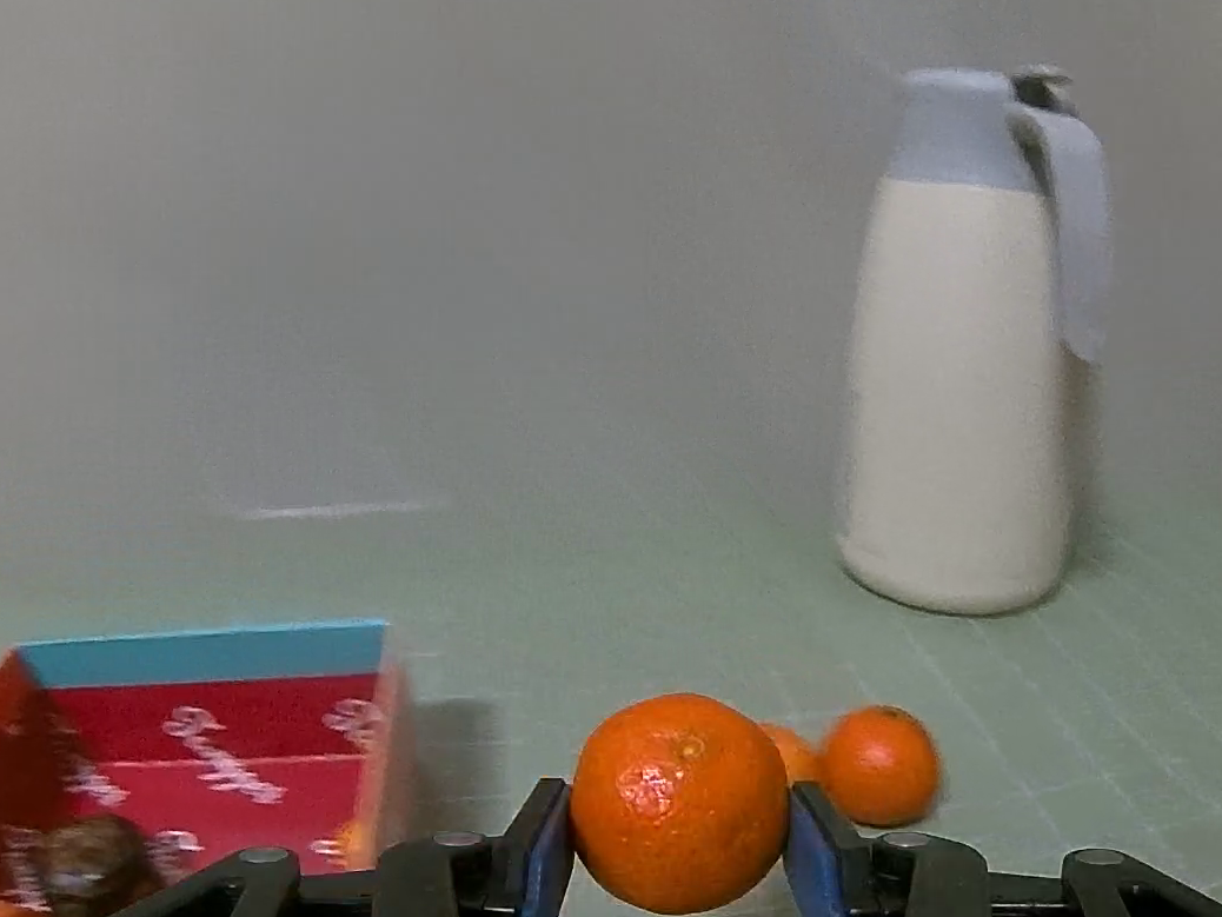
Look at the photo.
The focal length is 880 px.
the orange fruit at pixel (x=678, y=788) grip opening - 0.034m
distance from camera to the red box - 0.306m
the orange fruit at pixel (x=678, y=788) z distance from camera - 0.131m
